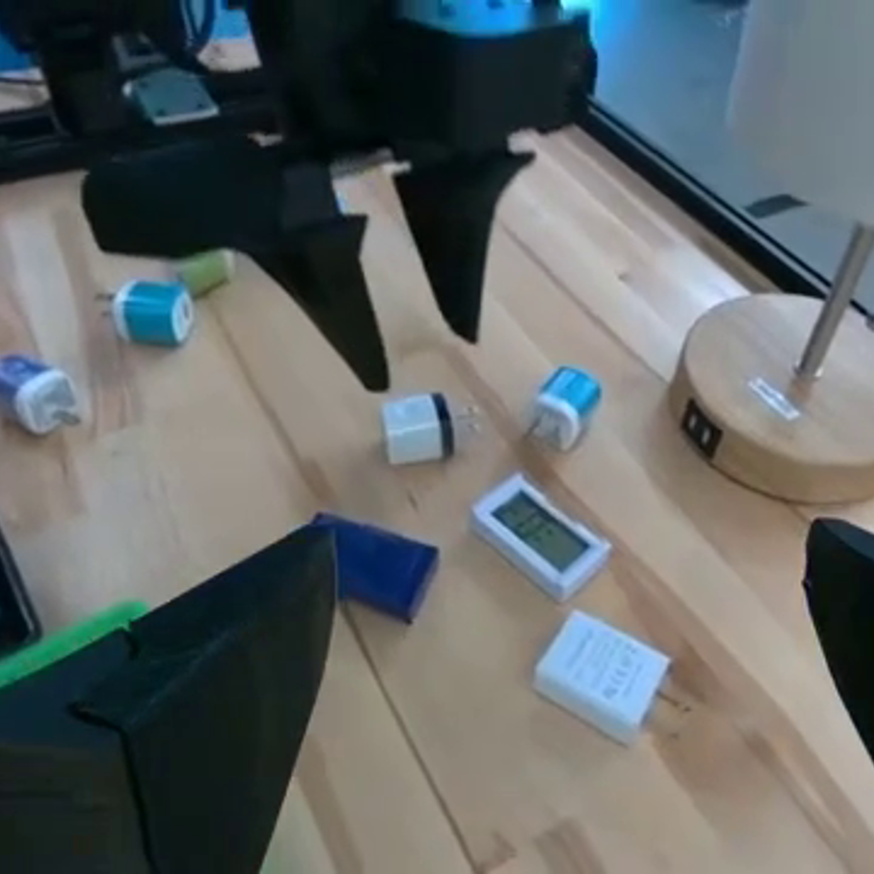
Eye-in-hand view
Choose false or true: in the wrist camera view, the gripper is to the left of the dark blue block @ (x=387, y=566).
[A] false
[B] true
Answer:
A
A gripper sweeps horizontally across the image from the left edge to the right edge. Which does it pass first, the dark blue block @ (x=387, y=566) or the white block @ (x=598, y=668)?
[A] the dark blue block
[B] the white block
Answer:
A
